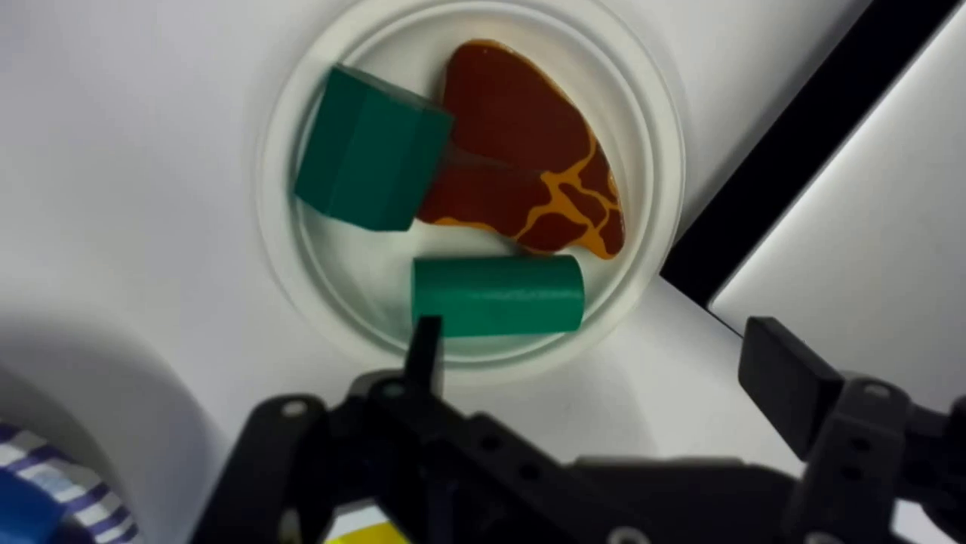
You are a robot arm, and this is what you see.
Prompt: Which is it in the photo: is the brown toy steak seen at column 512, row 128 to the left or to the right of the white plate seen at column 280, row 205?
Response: Right

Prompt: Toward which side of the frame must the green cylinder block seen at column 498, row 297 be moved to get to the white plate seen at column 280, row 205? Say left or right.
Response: Left

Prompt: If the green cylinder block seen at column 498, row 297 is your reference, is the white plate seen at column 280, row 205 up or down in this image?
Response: Up

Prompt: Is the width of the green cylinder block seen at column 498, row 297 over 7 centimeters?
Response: No

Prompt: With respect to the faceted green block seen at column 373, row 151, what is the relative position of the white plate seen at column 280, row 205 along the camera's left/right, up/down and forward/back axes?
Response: Left 3.7 centimeters, then down 1.3 centimeters, then forward 2.2 centimeters

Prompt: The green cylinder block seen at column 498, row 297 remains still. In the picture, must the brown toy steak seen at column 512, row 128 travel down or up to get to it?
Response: Down

